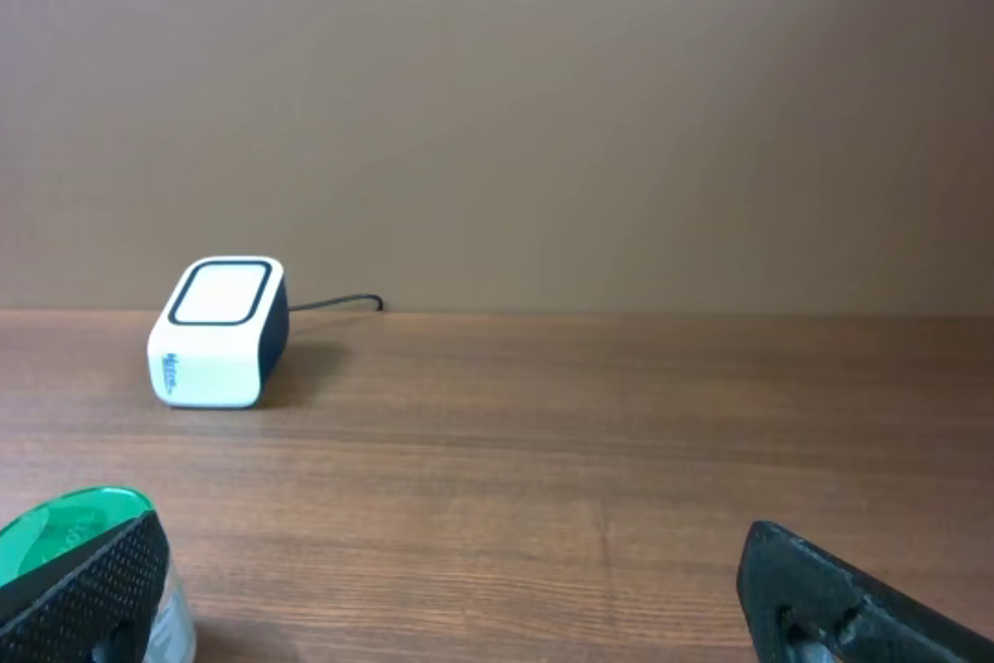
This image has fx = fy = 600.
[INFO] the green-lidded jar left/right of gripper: Left
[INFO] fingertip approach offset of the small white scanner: 34.9 cm
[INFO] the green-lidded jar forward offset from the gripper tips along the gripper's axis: 12.1 cm
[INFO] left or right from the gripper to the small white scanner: Left
